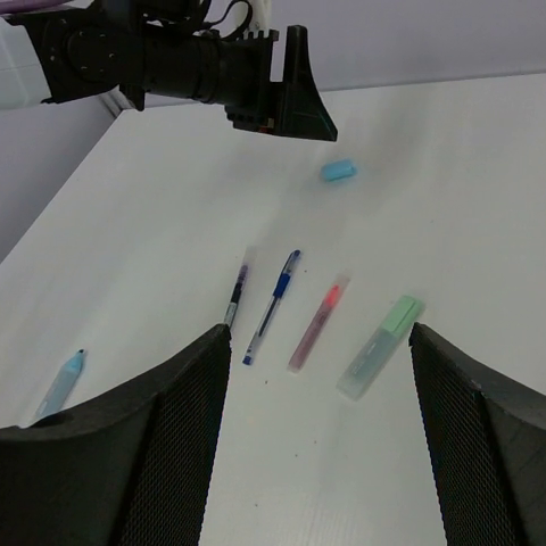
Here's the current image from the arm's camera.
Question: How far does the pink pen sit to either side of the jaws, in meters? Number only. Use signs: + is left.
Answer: -0.015

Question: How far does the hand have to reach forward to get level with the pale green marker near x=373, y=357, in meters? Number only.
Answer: 0.138

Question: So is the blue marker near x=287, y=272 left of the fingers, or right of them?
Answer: left

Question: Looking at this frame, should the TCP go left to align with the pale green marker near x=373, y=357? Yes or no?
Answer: no

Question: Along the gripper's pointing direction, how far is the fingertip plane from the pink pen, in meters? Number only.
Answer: 0.219

